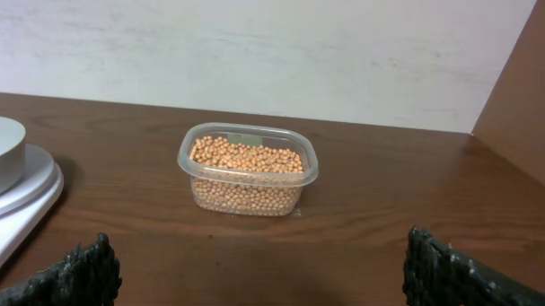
With respect to the gripper tips, the lateral displacement of the white scale @ (x=4, y=216) is 24 cm left.
The forward distance from the fingertips along the tool axis to the white scale @ (x=4, y=216) is 15 cm.
